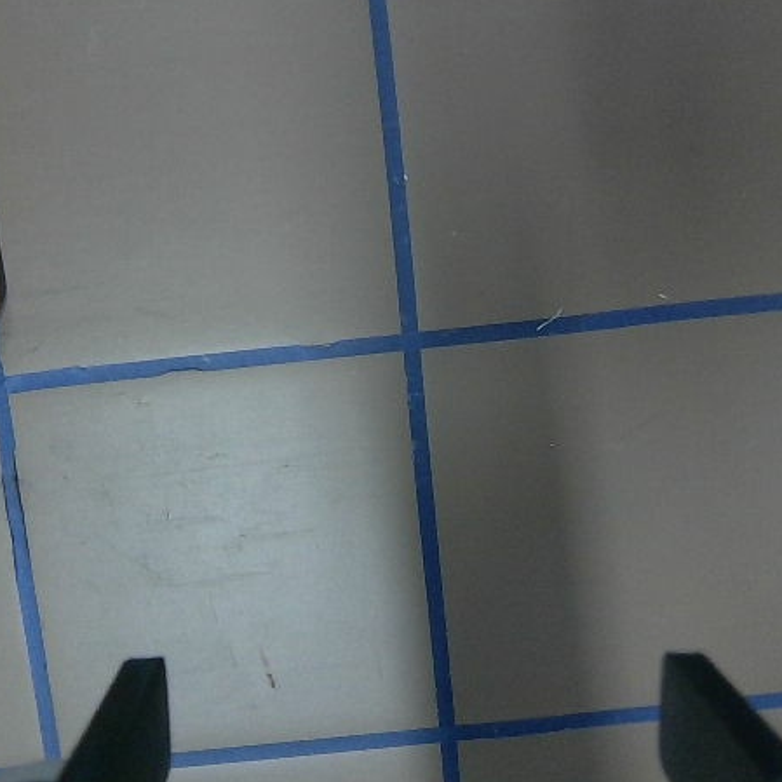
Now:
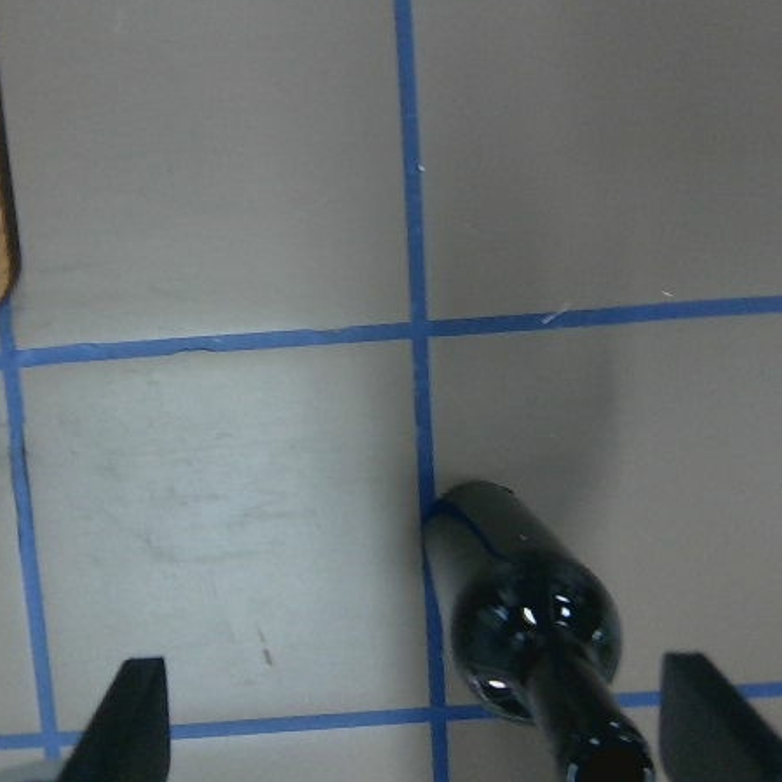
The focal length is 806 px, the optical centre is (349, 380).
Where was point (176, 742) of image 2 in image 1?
[180, 770]
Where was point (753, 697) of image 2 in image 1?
[769, 705]
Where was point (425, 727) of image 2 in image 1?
[435, 748]
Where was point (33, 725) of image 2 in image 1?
[37, 755]
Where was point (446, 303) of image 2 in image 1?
[437, 314]
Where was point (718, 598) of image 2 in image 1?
[729, 604]
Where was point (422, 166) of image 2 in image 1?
[408, 175]
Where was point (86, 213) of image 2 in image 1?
[69, 236]
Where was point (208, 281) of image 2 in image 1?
[195, 300]
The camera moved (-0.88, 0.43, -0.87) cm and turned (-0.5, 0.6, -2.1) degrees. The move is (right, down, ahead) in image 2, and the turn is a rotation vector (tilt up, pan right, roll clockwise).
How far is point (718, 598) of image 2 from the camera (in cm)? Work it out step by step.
In image 1: (729, 604)
Lens distortion: small
Without the rotation = (729, 604) rotated by (0.5, -0.6, 2.1) degrees = (710, 609)
Parallax in y = 609 - 598 = 11 px
Pixels from centre = 609 - 380 = 229 px
Depth = (focal length * move down - pixels from centre * move ahead) / parallax = (806 * 0.43 - 229 * (-0.87)) / 11 = (346.58 - (-199.23)) / 11 = 545.81 / 11 = 49.6 cm
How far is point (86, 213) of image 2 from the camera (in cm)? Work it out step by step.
In image 1: (69, 236)
Lens distortion: small
Without the rotation = (69, 236) rotated by (0.5, -0.6, 2.1) degrees = (65, 218)
Parallax in x = 65 - 86 = -21 px
Pixels from centre = 65 - 349 = -284 px
Depth = (focal length * move right - pixels from centre * move ahead) / parallax = (806 * (-0.88) - (-284) * (-0.87)) / (-21) = (-709.28 - 247.08) / (-21) = -956.36 / (-21) = 45.5 cm
